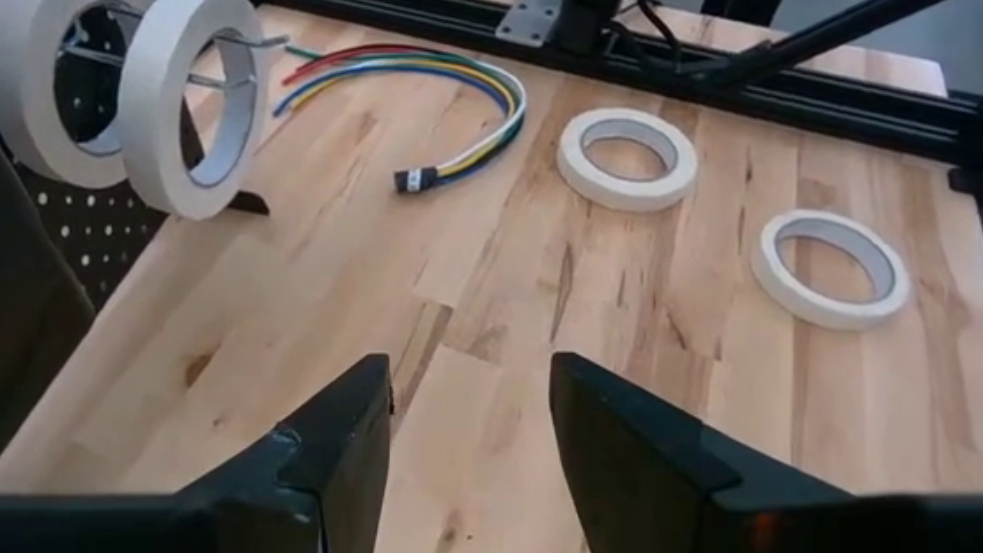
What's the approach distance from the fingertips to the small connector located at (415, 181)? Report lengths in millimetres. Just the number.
368
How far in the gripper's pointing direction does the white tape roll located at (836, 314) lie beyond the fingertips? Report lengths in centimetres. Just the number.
26.2
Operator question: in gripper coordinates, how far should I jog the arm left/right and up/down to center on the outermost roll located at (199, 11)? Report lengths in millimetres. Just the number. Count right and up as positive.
(-109, 83)
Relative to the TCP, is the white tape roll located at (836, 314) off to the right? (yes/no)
yes
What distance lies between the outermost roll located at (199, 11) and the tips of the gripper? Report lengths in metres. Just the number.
0.226
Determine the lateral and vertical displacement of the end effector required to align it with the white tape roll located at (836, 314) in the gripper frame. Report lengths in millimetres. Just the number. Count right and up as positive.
(271, -95)
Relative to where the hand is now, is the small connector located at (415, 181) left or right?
left
